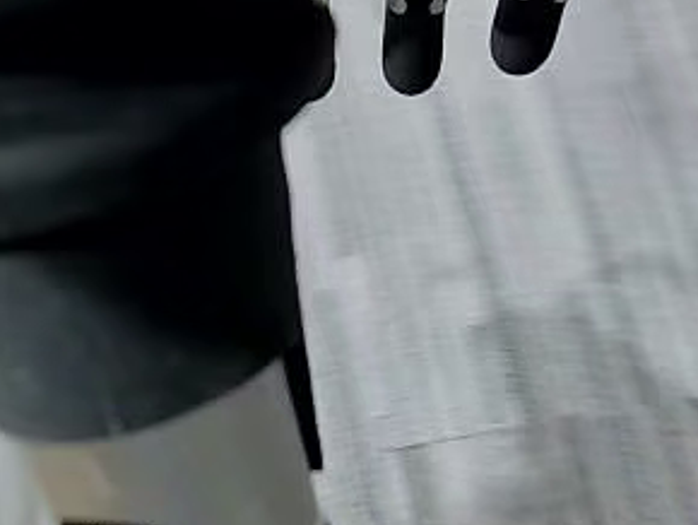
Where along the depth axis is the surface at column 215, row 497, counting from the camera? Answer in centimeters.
7.2 cm
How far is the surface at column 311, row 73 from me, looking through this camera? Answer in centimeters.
6.2 cm
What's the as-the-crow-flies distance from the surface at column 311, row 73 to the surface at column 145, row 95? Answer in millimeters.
16 mm
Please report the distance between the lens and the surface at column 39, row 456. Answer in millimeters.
68 mm
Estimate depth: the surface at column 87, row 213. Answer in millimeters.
53 mm
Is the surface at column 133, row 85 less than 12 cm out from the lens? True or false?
true
